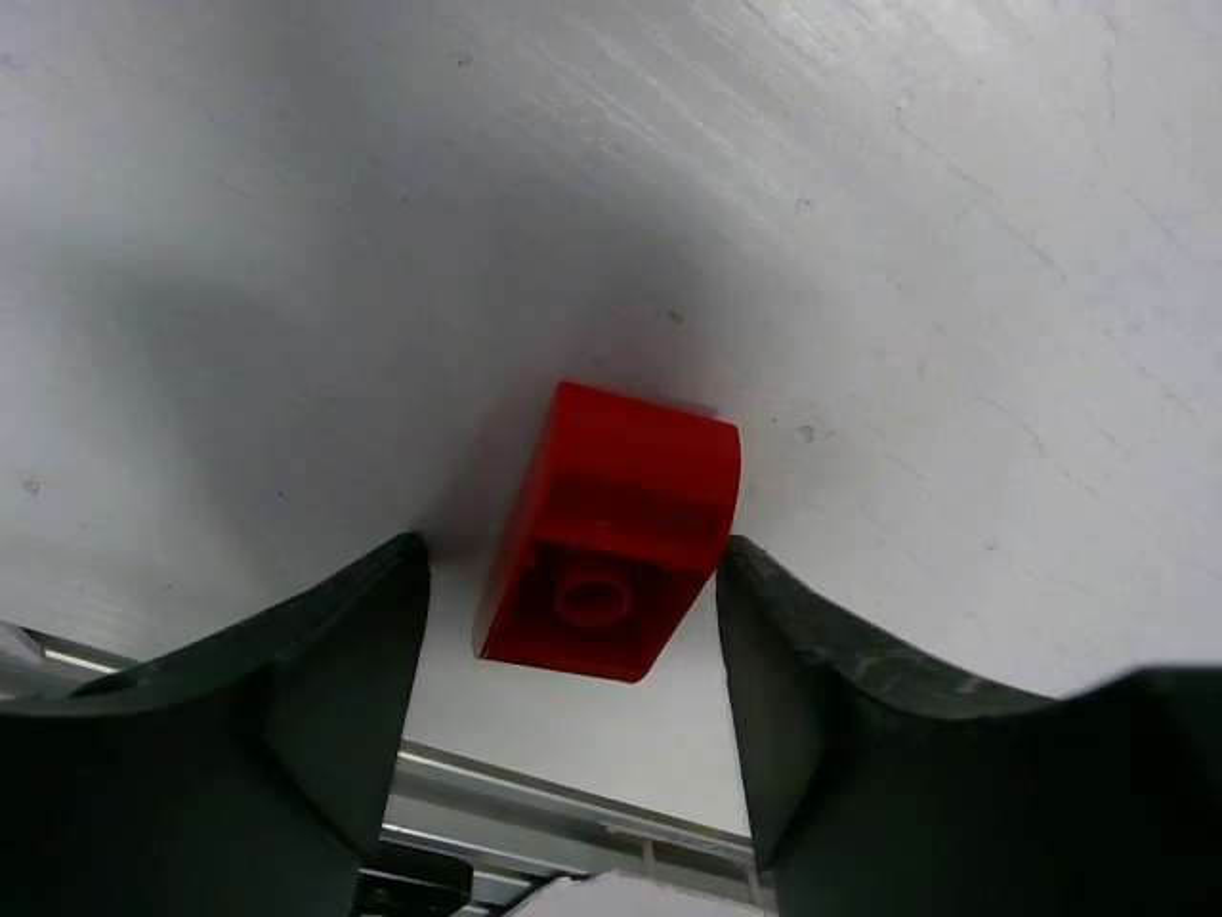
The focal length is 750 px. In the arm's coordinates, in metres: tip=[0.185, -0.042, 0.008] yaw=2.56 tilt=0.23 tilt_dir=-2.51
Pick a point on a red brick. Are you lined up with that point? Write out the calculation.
Red brick: at (621, 507)
Spot straight below the gripper: (569, 549)
Error right in the picture: about 0.008 m
Error up in the picture: about 0.028 m
Picture right, in the arm's axes = (cos(yaw), sin(yaw)) = (cos(2.56), sin(2.56)) = (-0.836, 0.549)
Picture up, in the arm's axes = (-sin(yaw), cos(yaw)) = (-0.549, -0.836)
Move = error right * picture right + error up * picture up = 0.008 * (-0.836, 0.549) + 0.028 * (-0.549, -0.836) = (-0.022, -0.019) m
Goal = tip + move = (0.185, -0.042) + (-0.022, -0.019) = (0.163, -0.061) m
Length of the move = sqrt((-0.022)^2 + (-0.019)^2) = 0.029 m
Lined up (within 0.02 m)? 0.029 >= 0.02, so no
